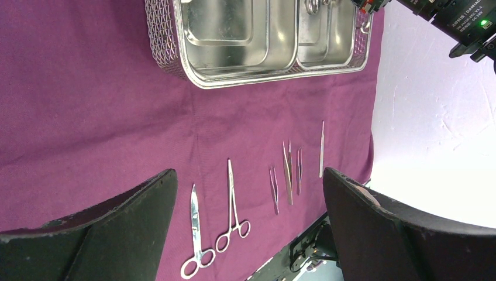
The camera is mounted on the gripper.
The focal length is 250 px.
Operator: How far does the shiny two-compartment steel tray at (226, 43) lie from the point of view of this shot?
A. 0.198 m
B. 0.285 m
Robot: B.
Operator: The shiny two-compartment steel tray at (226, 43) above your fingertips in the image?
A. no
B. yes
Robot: B.
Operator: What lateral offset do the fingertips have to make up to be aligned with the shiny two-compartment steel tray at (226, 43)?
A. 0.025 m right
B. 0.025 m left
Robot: B.
